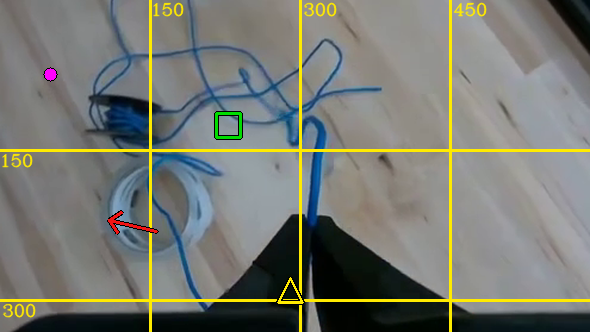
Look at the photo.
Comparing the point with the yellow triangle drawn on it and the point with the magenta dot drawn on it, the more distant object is the point with the magenta dot drawn on it.
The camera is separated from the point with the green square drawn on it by 386 mm.
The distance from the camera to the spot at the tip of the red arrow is 344 mm.
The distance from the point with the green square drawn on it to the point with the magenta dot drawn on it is 215 mm.
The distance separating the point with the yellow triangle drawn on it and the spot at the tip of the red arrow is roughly 329 mm.
